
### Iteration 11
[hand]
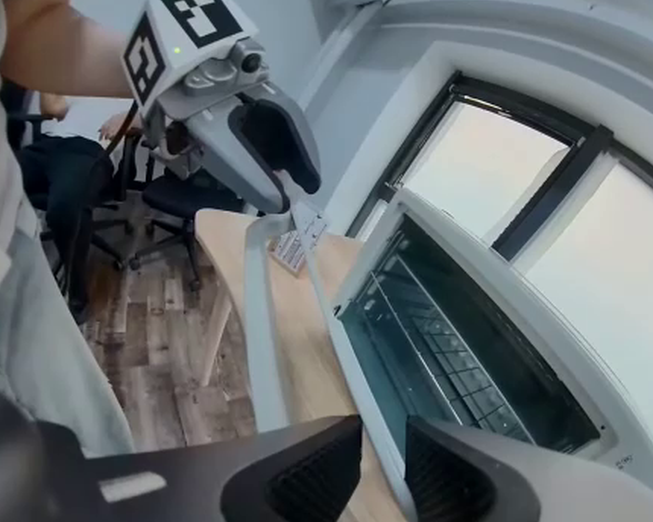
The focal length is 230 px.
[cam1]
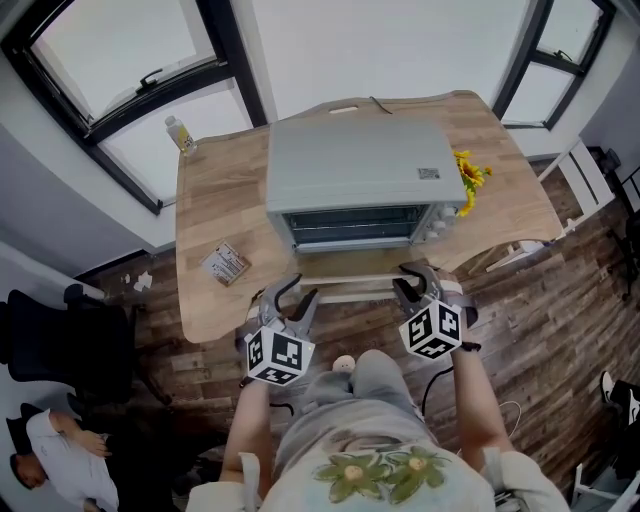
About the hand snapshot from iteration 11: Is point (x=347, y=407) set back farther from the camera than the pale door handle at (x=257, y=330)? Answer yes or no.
yes

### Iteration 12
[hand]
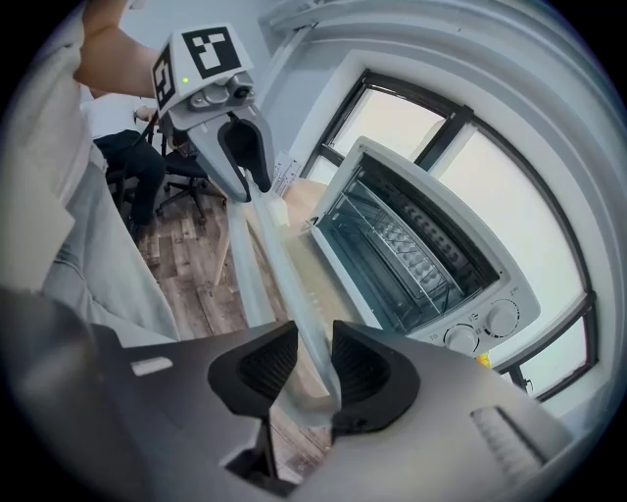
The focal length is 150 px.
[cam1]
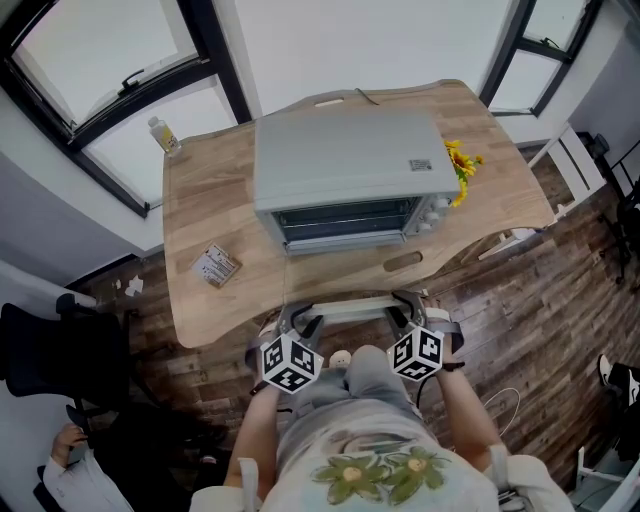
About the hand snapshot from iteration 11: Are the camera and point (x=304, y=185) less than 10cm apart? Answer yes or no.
no
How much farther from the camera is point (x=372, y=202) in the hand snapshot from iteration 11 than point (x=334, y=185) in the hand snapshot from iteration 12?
117.8cm
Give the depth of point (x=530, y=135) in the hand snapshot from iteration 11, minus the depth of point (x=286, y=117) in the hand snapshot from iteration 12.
-26.7cm
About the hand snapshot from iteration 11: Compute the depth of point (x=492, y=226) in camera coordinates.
roughly 94.4cm
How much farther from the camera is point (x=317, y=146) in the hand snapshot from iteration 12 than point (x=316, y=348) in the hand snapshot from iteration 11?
88.1cm
